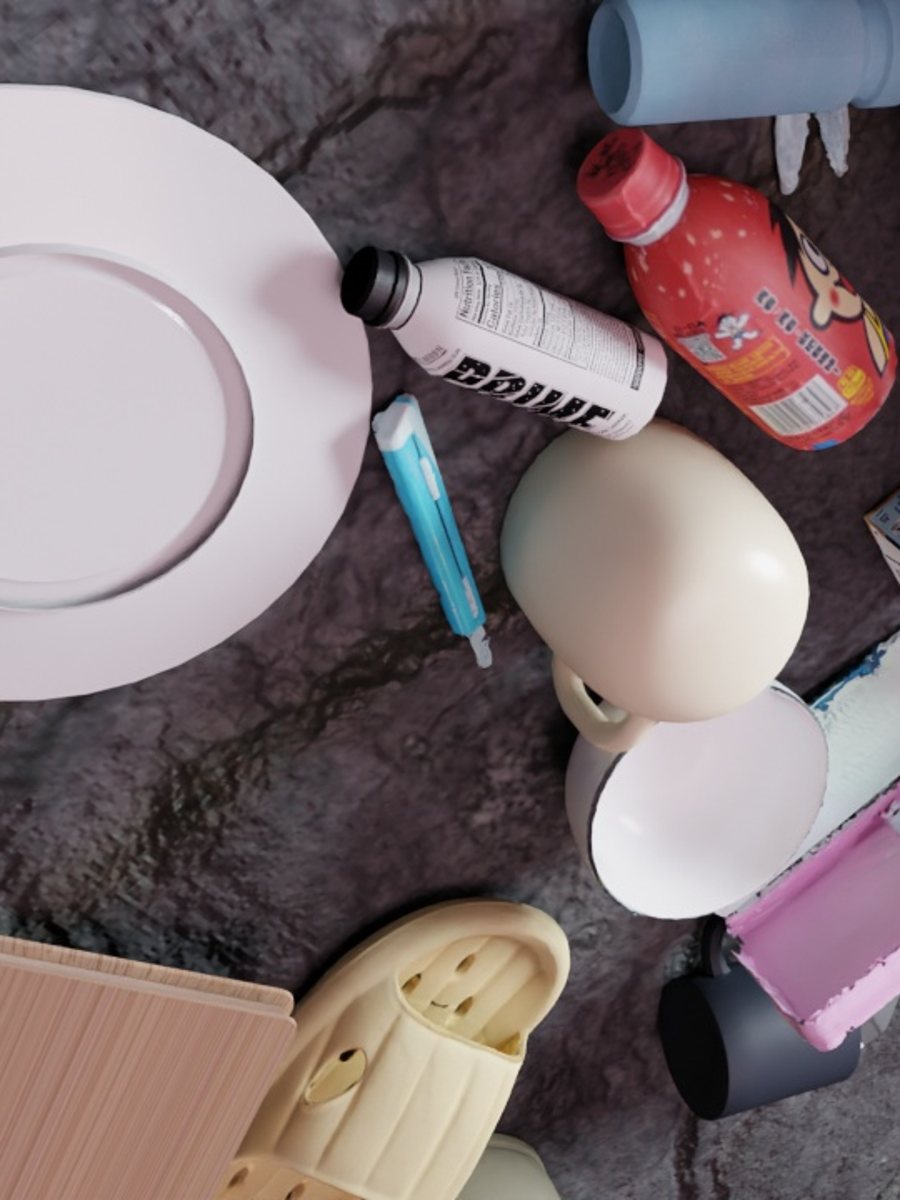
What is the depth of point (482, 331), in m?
0.50
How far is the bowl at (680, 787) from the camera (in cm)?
64.9
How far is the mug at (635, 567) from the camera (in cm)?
57.2
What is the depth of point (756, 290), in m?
0.50
